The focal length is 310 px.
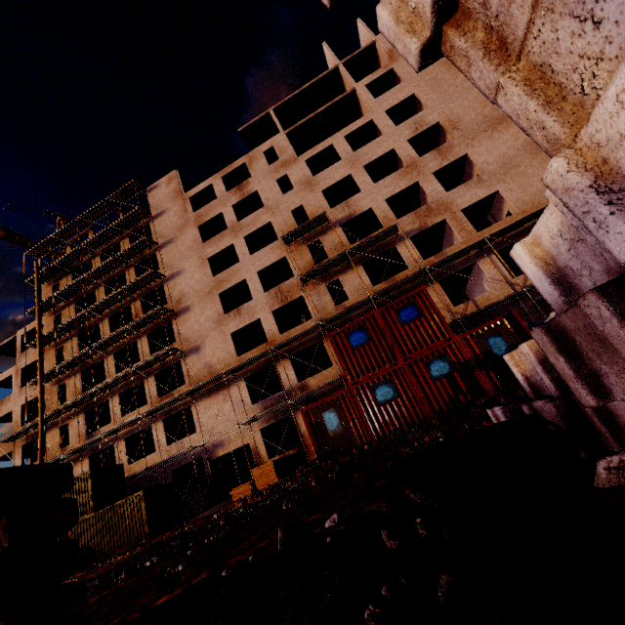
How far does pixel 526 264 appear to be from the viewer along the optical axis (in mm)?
1481

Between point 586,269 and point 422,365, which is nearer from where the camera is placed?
point 586,269

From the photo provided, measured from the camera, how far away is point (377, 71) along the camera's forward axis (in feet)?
94.4

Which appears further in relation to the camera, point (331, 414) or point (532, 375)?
point (331, 414)

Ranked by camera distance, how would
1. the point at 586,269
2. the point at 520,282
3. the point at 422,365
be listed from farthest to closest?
the point at 520,282, the point at 422,365, the point at 586,269

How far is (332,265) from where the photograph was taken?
77.9 ft

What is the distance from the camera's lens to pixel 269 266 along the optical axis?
26734 mm

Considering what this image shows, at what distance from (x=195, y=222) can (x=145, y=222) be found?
21.7 ft

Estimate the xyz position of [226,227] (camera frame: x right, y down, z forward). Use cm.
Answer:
(-904, -894, 3269)

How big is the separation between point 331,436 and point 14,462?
3098 centimetres

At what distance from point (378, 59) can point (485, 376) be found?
112 ft

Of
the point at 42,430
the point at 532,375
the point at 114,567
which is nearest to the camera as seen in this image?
the point at 532,375

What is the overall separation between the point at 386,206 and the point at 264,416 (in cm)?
1843

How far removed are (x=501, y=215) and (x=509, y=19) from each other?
91.9 ft

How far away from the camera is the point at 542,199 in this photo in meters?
21.0

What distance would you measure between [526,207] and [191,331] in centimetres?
2719

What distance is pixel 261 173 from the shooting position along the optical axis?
2983 cm

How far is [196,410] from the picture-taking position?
968 inches

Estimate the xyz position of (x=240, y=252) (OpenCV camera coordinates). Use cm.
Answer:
(-642, -537, 2794)

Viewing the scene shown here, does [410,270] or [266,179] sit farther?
[266,179]

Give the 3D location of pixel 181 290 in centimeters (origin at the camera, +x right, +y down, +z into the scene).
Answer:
(-1215, -203, 2891)

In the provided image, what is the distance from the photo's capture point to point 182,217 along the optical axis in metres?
31.6

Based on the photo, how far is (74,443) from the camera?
27.8 meters
